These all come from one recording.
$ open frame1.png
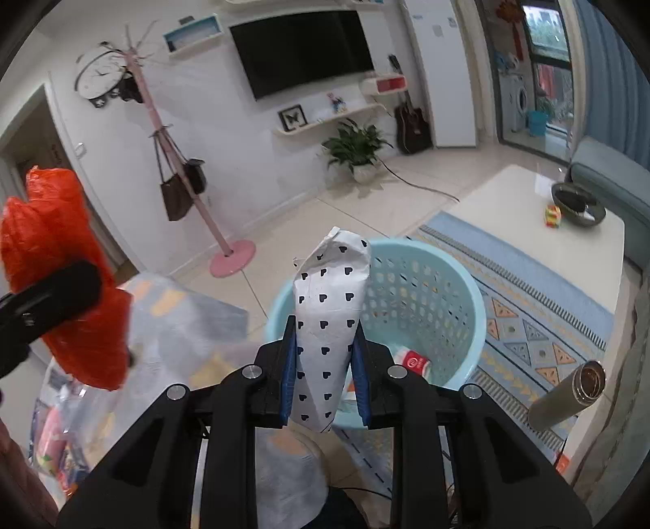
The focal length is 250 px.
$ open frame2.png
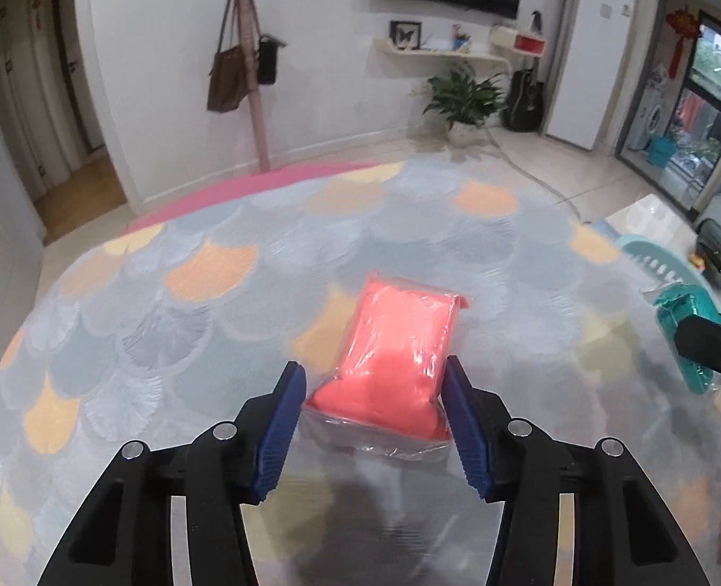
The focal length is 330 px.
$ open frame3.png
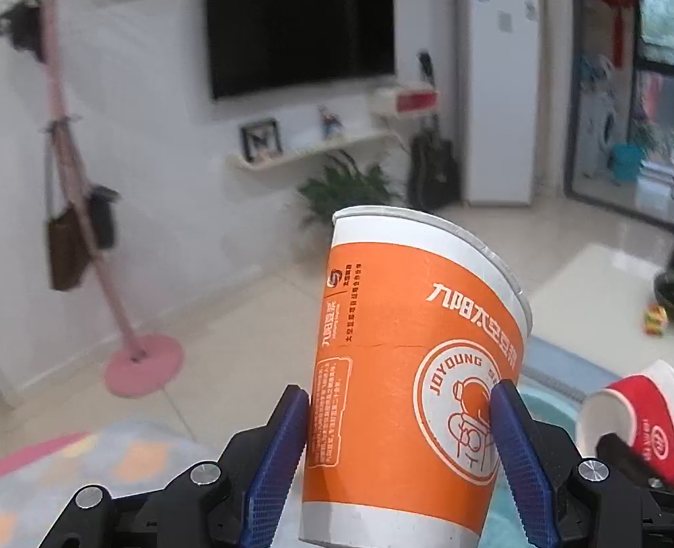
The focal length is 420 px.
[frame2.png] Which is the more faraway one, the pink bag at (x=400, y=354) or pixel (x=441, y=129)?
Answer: Pixel (x=441, y=129)
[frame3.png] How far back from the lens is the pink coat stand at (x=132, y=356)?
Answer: 1.55 m
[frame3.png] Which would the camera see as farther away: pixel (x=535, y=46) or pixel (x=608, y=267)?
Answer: Pixel (x=535, y=46)
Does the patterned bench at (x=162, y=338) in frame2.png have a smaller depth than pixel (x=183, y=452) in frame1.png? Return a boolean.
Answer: False
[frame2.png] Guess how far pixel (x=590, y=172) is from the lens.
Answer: 1.82 m
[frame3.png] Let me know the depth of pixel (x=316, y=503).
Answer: 0.10 m
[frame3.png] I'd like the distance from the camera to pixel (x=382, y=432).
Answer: 0.10 m
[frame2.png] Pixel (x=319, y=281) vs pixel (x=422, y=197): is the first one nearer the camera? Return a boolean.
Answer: True
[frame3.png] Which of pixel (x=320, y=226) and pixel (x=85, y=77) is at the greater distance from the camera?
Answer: Pixel (x=320, y=226)
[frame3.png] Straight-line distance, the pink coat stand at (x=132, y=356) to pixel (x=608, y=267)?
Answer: 1.79 m
